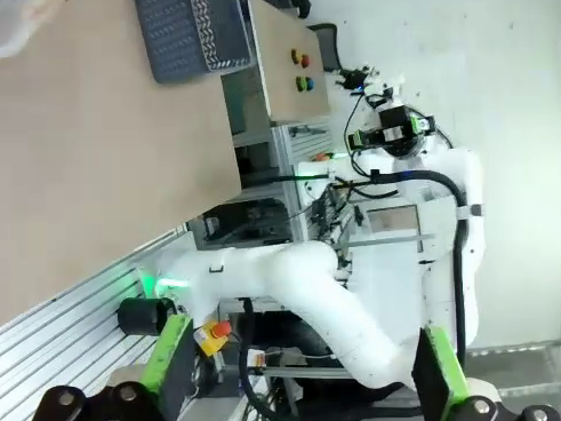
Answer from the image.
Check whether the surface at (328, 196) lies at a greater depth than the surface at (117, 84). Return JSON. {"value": true}
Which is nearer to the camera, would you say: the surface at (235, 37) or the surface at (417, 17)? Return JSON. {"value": "surface at (235, 37)"}
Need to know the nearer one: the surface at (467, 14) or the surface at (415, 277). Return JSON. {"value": "surface at (415, 277)"}
